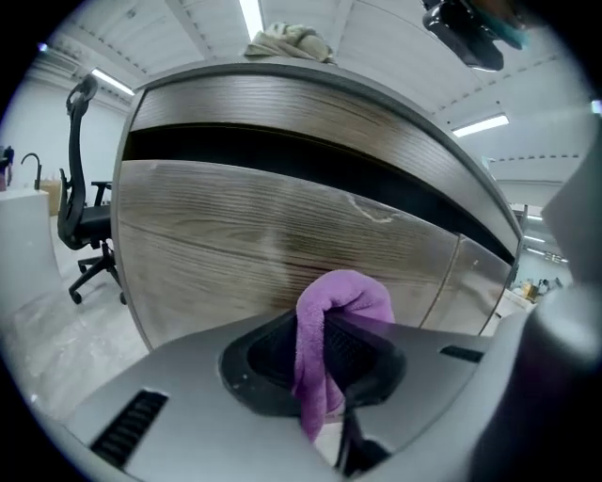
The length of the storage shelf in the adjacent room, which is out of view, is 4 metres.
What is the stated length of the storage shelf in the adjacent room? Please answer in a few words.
4 metres
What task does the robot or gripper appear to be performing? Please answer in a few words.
Wiping furniture with a cloth
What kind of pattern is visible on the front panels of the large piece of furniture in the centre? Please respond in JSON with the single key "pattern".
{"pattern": "wood grain"}
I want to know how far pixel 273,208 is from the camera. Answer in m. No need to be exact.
0.09
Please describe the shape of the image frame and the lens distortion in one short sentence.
The image has a wide fisheye distortion with dark, rounded corners.
